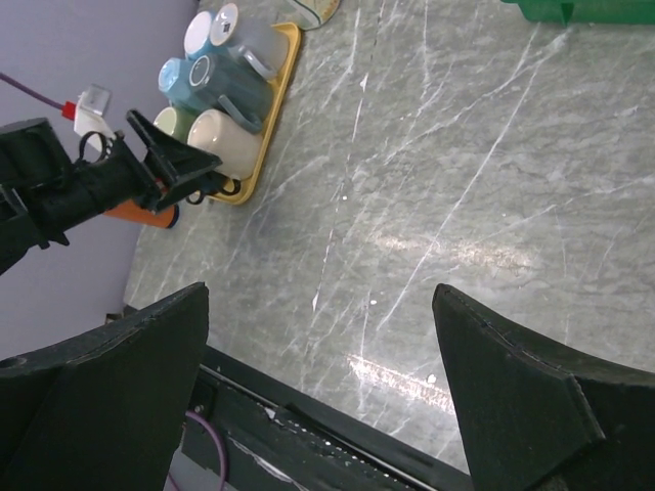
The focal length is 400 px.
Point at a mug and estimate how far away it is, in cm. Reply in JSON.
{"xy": [215, 133], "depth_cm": 57.5}
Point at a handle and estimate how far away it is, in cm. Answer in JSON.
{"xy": [253, 125], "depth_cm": 61.0}
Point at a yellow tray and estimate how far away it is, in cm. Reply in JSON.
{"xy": [290, 30], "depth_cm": 64.3}
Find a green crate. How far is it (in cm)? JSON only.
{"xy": [571, 14], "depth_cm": 38.2}
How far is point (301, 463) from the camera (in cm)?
48.4
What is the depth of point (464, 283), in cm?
41.1
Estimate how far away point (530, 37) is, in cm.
41.7
